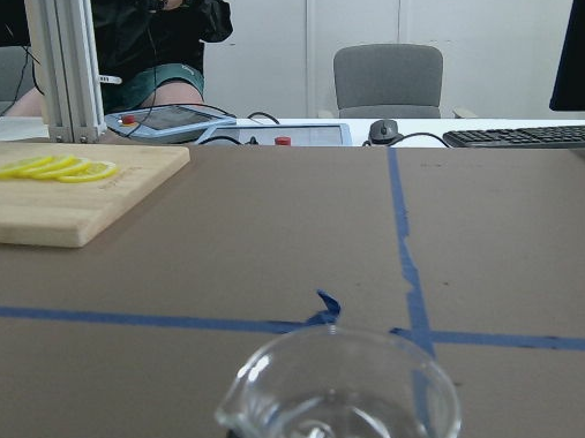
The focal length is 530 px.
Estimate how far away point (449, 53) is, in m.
2.495
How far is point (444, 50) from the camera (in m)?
2.492
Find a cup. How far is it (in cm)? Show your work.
Position in the image: (325, 385)
Edges: (231, 385), (452, 385)
Apparent size = 452 − 231 = 221 px
Actual size ≈ 10.0 cm
Depth = focal length × actual size / apparent size = 530 × 10.0 / 221 = 24.0 cm
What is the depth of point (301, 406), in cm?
21.4
